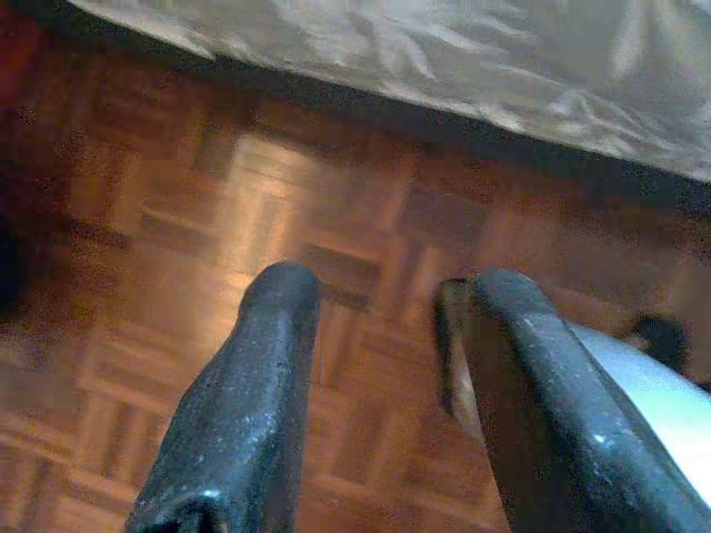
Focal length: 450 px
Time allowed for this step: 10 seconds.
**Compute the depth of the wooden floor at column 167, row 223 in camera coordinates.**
roughly 671 mm

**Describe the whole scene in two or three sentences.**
Two dark, worn gripper fingers reach over a brown parquet floor with a bright patch of reflected light. A shiny, pale grey-beige surface with a leafy pattern runs across the top. At the right, partly hidden by a finger, is a smooth whitish-blue object, with a small dark shape near it.

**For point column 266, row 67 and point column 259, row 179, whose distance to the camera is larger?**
point column 259, row 179

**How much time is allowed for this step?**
The step is allowed 10 seconds.

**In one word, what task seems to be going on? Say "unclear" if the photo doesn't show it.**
Unclear

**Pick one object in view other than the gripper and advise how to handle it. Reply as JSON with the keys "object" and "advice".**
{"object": "smooth whitish-blue object at the right", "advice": "Move the camera for a clearer view first, since a finger partly hides it, then approach slowly and grip gently."}

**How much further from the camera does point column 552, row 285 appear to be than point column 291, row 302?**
roughly 569 mm

